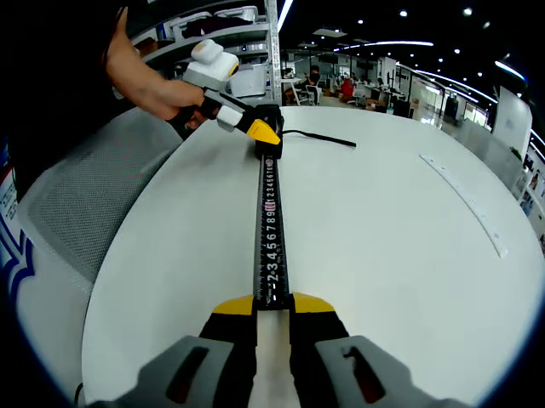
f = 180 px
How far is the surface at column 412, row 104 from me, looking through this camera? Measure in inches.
131.6
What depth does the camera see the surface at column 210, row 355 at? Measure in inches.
1.8
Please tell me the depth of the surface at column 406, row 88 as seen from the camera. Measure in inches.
127.9
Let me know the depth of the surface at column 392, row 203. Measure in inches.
7.9
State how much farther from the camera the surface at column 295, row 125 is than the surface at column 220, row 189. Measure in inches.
7.5
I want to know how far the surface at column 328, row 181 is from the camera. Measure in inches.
9.4
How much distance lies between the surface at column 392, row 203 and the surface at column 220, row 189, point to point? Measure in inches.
9.2
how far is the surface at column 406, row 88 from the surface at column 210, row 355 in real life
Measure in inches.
239.6
